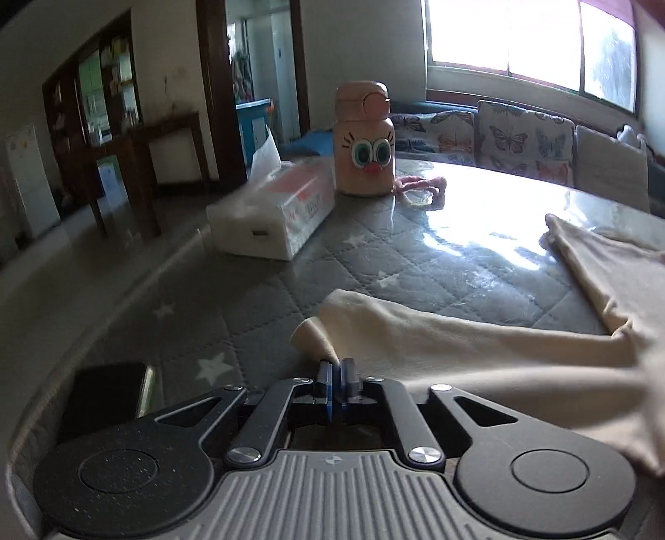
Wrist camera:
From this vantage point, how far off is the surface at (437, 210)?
Its depth is about 357 millimetres.
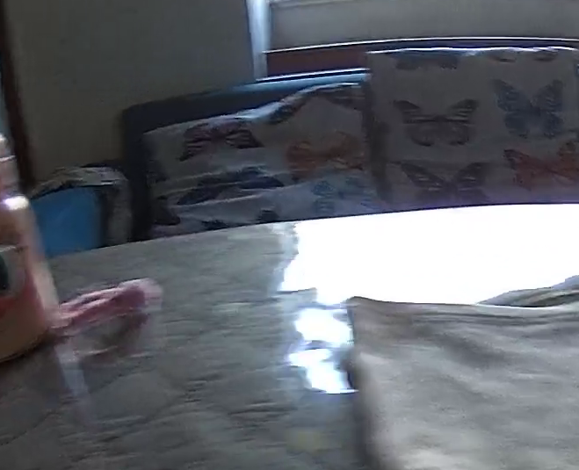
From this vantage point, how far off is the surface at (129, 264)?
Its depth is about 561 millimetres.
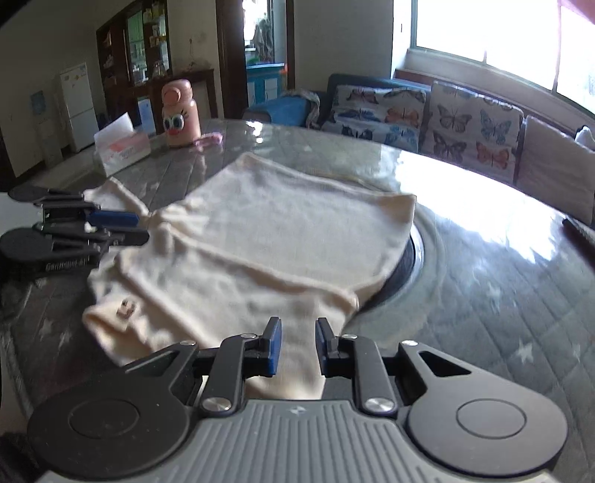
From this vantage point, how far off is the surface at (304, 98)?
Its depth is about 1576 millimetres.
